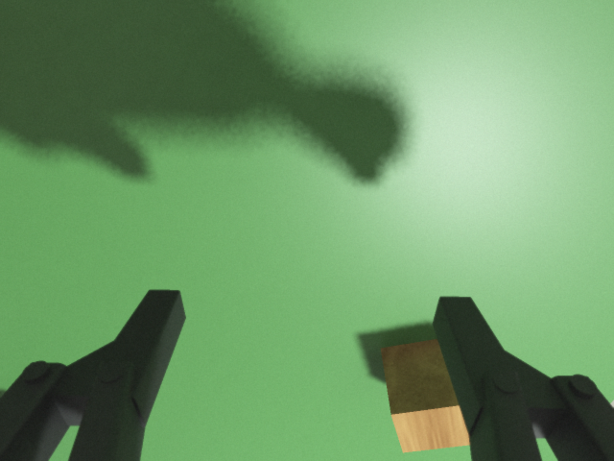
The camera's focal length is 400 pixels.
From the camera's point of view, which is nearer: the block near column 422, row 398 or the spot at pixel column 524, row 162?
Options: the block near column 422, row 398 | the spot at pixel column 524, row 162
Answer:
the spot at pixel column 524, row 162
From the camera's point of view, which is nearer: the spot at pixel column 202, row 405 or the spot at pixel column 359, row 133?
Options: the spot at pixel column 202, row 405 | the spot at pixel column 359, row 133
Answer:
the spot at pixel column 359, row 133
From the camera's point of view, which is nearer: the spot at pixel column 475, row 53 or the spot at pixel column 436, row 404?
Options: the spot at pixel column 436, row 404 | the spot at pixel column 475, row 53
Answer:
the spot at pixel column 475, row 53
From the camera's point of view, which is nearer: the spot at pixel column 280, row 24 or the spot at pixel column 139, row 270?
Options: the spot at pixel column 280, row 24 | the spot at pixel column 139, row 270
Answer:
the spot at pixel column 280, row 24
Estimate, in the real 3D scene, the distance from the spot at pixel column 359, row 133 to the block near column 422, row 398.
Options: 11.0cm | 19.7cm | 35.2cm | 63.0cm
Answer:
11.0cm
